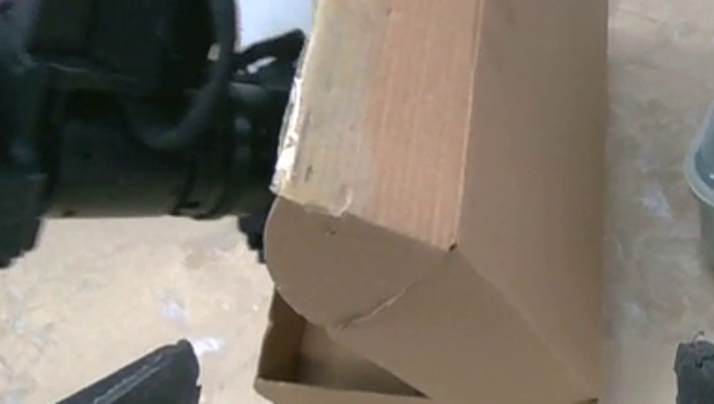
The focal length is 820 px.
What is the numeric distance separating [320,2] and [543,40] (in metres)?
0.140

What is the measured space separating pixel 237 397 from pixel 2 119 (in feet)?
0.927

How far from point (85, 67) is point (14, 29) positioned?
2.2 centimetres

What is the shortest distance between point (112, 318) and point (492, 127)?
1.175 feet

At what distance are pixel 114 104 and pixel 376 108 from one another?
0.094 metres

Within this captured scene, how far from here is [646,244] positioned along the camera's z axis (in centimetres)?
48.0

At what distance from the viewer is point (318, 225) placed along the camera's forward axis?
0.240m

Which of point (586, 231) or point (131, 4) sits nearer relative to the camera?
point (131, 4)

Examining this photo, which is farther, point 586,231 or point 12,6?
point 586,231

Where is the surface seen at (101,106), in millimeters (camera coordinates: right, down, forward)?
(-85, -32, 286)

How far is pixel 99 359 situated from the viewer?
0.549 meters

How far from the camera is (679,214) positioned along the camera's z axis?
0.483m

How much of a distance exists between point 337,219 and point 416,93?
5.4 centimetres

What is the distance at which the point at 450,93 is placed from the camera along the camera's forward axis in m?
0.271

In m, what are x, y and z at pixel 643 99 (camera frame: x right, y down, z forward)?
(0.190, -0.068, 0.526)

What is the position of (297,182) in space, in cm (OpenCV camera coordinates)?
(-1.6, -0.6, 23.4)

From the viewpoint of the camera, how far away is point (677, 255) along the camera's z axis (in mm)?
472

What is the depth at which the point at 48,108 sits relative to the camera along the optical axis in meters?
0.270

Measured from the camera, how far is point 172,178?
0.311 m

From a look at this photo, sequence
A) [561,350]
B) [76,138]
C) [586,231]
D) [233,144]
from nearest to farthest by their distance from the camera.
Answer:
1. [76,138]
2. [233,144]
3. [561,350]
4. [586,231]

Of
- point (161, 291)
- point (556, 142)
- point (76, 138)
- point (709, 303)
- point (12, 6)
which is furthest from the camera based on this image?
point (161, 291)

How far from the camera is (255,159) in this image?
0.322 metres
